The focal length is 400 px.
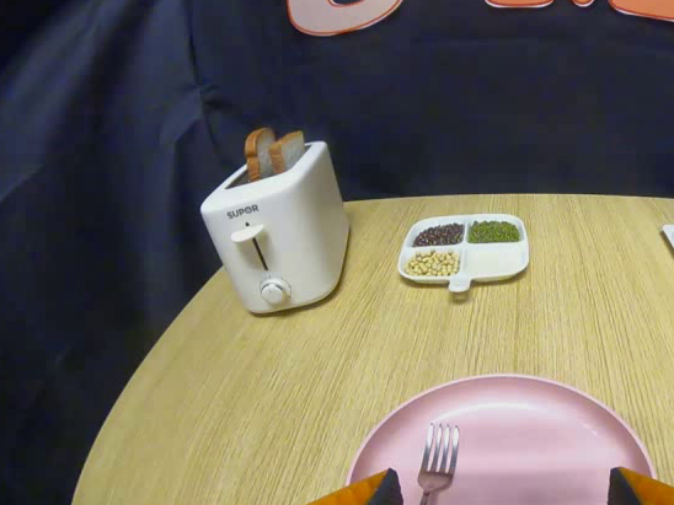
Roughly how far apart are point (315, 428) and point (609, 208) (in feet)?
1.815

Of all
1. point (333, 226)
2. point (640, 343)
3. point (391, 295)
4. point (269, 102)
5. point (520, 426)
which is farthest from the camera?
point (269, 102)

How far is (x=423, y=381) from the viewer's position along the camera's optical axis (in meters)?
0.325

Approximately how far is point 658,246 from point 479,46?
47.6 centimetres

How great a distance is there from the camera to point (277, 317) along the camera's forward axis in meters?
0.475

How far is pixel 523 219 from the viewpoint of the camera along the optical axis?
1.776 feet

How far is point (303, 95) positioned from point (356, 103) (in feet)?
0.408

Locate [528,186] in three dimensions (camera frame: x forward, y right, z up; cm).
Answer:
(66.7, 33.3, 14.8)

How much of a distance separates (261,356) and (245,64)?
2.360 feet

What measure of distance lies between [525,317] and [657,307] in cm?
14.4

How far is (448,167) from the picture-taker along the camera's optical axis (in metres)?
0.721

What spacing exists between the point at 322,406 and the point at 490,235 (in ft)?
1.047

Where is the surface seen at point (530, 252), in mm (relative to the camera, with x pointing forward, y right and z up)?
(459, 237, 4)

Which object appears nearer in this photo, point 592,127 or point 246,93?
point 592,127

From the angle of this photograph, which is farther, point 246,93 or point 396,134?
point 246,93

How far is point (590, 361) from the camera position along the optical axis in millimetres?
280

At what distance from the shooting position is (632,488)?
3.21 inches

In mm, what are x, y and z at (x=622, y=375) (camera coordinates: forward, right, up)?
(255, 230, -115)

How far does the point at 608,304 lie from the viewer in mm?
337

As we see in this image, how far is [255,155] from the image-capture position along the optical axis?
18.85 inches

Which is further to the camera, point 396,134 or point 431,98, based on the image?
point 396,134

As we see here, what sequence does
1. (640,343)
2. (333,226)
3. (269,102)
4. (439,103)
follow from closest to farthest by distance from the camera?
1. (640,343)
2. (333,226)
3. (439,103)
4. (269,102)

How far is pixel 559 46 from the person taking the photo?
1.691 feet
